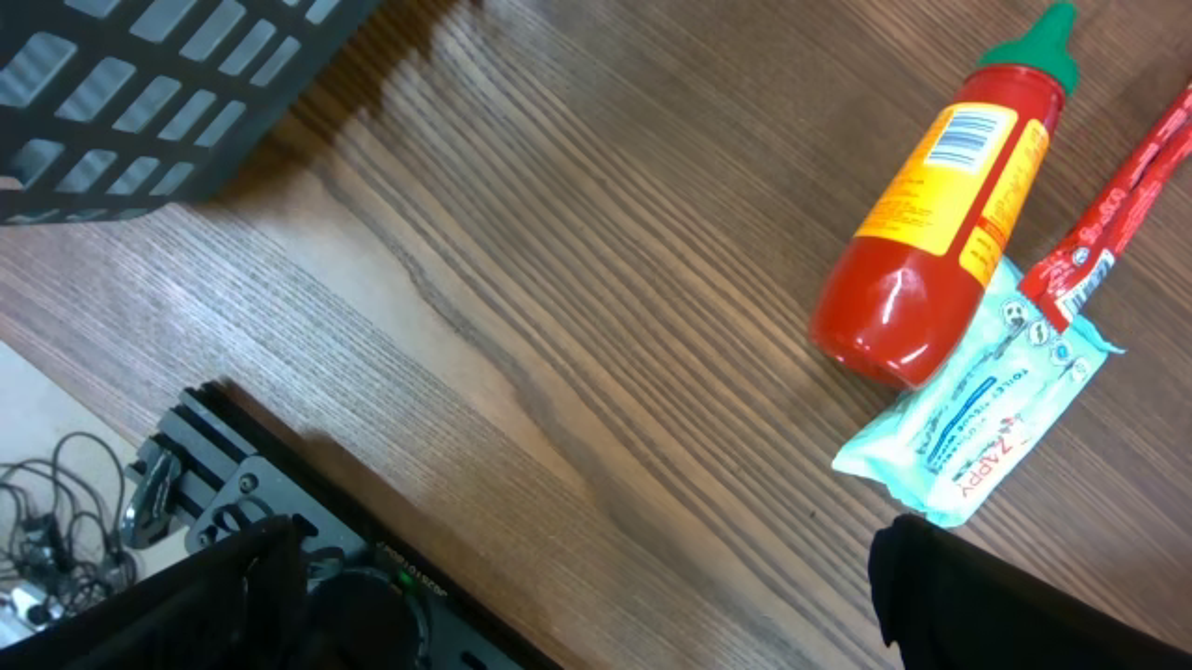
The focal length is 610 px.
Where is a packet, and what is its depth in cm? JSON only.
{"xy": [945, 443], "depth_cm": 28.1}
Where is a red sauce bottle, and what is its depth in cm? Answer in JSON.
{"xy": [913, 270], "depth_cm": 24.7}
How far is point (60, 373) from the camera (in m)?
0.335
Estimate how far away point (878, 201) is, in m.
0.271
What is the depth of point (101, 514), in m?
0.341
